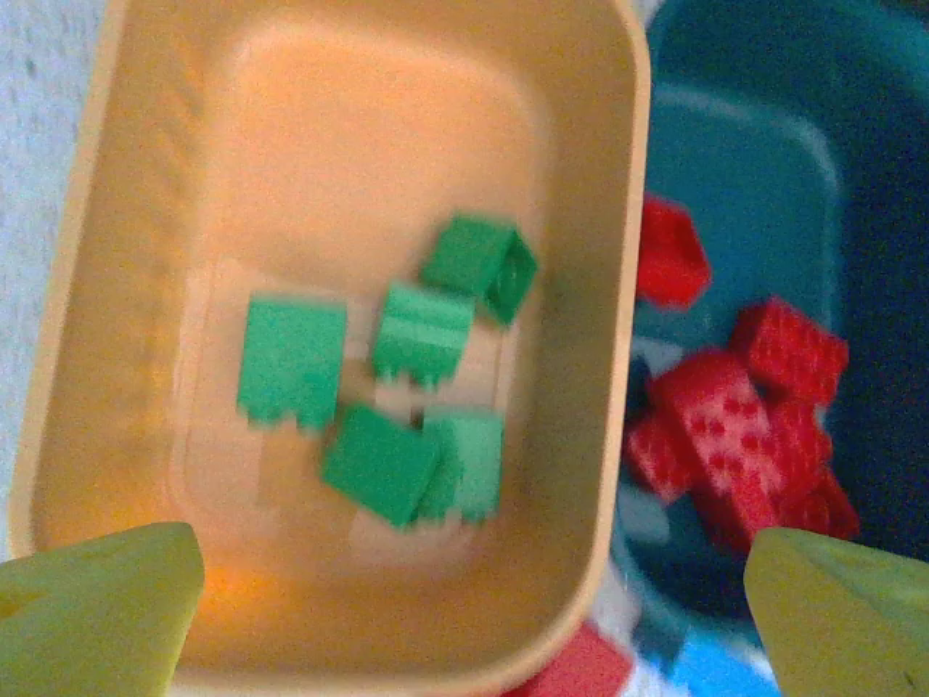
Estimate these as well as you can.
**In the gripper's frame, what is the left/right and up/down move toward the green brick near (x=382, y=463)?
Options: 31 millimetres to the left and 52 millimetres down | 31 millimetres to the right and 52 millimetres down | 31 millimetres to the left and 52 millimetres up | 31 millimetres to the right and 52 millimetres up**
31 millimetres to the left and 52 millimetres down

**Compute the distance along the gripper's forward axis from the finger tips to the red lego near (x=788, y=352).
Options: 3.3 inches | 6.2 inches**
6.2 inches

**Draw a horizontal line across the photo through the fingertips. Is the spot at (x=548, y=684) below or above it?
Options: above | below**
below

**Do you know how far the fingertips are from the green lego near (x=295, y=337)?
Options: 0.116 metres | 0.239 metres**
0.116 metres

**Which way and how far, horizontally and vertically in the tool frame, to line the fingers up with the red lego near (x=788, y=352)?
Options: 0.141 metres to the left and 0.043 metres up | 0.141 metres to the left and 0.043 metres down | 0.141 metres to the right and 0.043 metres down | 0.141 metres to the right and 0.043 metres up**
0.141 metres to the right and 0.043 metres down

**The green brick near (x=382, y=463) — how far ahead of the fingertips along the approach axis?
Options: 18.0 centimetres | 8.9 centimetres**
8.9 centimetres

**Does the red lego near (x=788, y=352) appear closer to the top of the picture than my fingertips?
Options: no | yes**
yes

